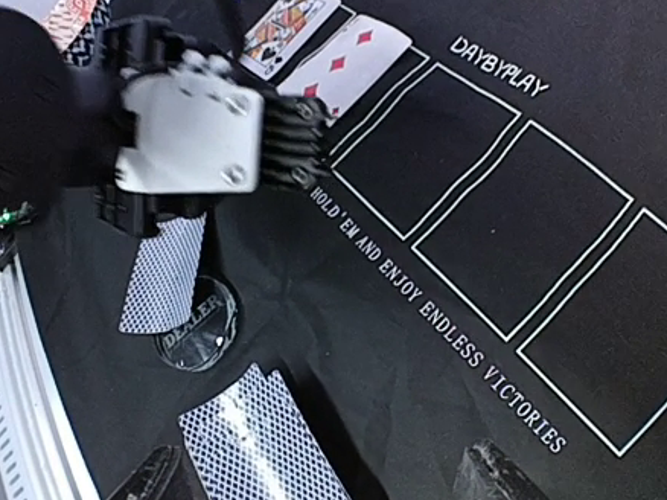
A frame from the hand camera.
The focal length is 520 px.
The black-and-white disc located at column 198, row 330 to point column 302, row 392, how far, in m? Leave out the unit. 0.078
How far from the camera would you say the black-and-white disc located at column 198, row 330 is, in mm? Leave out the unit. 303
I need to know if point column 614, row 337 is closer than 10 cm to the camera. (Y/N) N.
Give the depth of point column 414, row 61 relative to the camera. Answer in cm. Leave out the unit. 30.8
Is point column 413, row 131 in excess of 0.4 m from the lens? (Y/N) N.
